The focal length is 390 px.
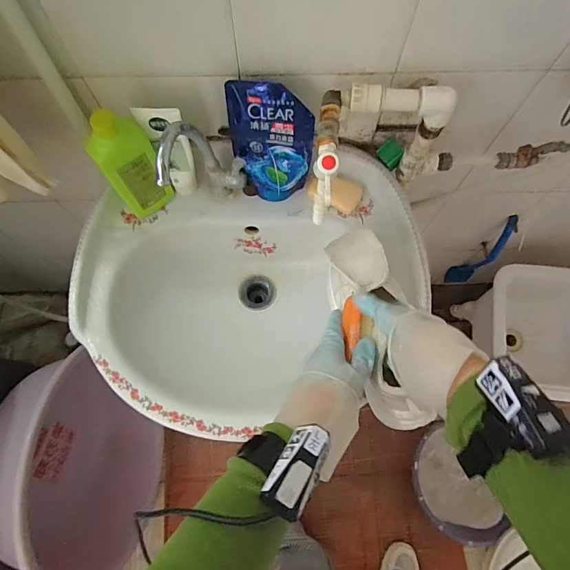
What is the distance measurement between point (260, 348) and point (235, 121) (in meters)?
0.374

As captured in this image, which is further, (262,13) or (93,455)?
(93,455)

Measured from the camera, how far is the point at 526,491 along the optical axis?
0.923 ft

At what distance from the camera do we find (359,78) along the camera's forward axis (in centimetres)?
50.4

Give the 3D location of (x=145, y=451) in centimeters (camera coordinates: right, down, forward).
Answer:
(-43.2, 51.7, 121.2)

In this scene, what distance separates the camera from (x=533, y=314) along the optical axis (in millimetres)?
1104

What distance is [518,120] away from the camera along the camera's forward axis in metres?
0.598

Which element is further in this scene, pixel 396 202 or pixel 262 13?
pixel 396 202

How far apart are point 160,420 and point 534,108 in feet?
2.248

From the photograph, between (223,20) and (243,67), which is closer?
(223,20)

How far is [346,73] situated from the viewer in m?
0.501

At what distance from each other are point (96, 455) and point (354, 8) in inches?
46.06

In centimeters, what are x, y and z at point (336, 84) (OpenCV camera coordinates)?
(6.8, -26.2, 51.1)

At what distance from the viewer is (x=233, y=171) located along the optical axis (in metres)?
0.582

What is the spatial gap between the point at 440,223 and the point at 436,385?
0.826m

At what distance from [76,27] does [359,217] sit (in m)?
0.434

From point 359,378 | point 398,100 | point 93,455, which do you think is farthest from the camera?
point 93,455

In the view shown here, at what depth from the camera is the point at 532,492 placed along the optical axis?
278 millimetres

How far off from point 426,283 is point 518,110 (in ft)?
0.995

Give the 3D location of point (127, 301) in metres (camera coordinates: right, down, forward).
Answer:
(-0.238, 0.026, 0.592)

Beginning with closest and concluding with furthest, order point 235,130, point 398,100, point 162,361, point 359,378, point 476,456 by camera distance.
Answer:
point 476,456, point 359,378, point 398,100, point 235,130, point 162,361

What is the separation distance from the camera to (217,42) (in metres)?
0.460

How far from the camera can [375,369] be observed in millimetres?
449
